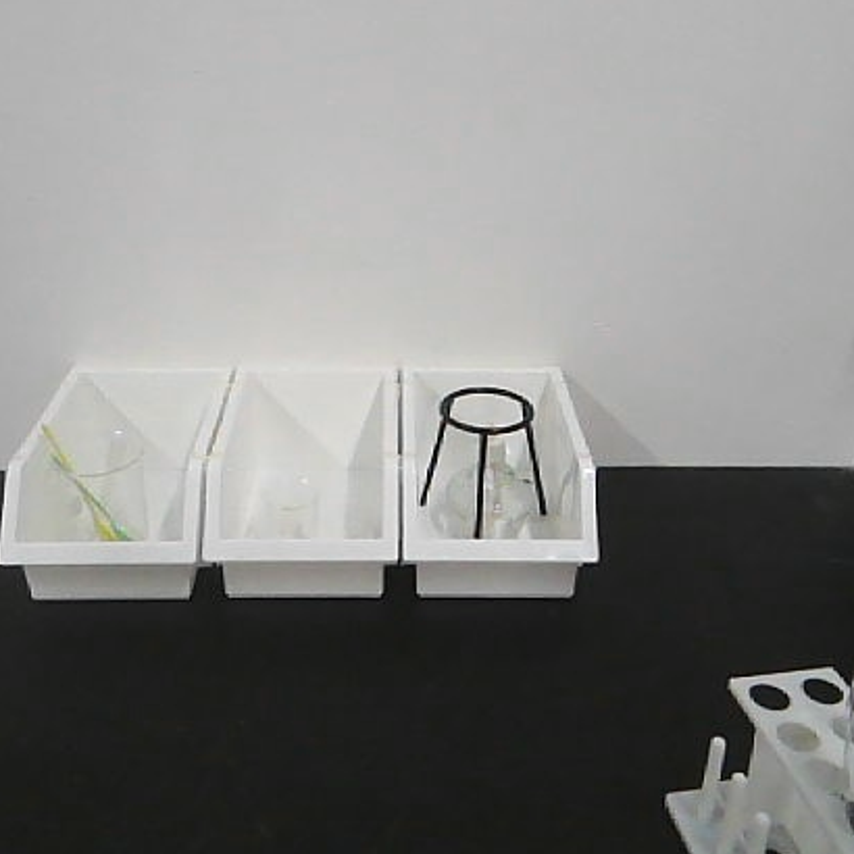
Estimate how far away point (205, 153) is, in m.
0.904
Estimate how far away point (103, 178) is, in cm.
91.6
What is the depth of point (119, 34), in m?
0.866
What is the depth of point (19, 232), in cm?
93.8
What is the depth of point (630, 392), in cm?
99.5
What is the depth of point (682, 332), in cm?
97.4
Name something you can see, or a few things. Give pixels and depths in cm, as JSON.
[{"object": "clear beaker with yellow stick", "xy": [109, 484], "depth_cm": 98.5}, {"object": "clear glass flask", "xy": [509, 515], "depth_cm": 91.1}, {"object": "small clear glass beaker", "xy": [292, 496], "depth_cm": 96.9}]
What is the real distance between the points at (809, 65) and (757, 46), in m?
0.048
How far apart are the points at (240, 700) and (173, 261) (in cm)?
40.5
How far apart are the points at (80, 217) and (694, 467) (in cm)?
64.0
